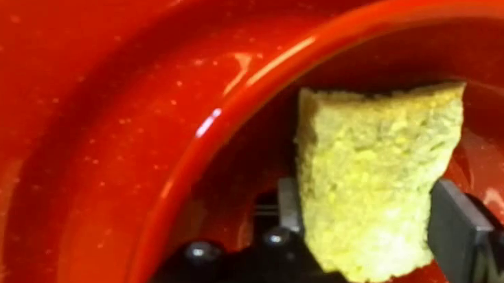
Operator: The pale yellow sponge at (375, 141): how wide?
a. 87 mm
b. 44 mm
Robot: b. 44 mm
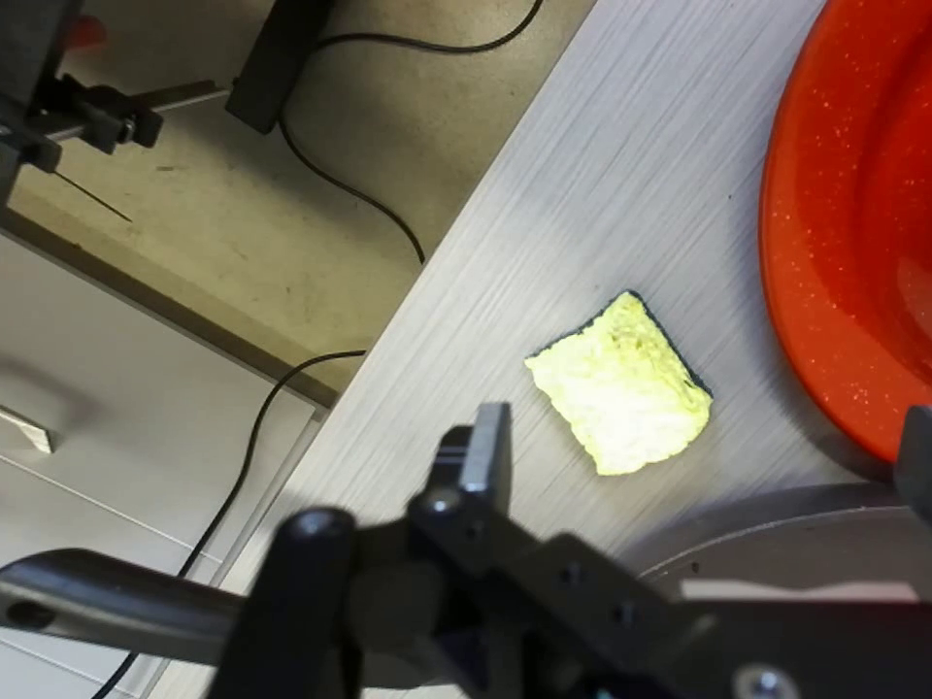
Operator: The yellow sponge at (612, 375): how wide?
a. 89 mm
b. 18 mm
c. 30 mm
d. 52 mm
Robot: d. 52 mm
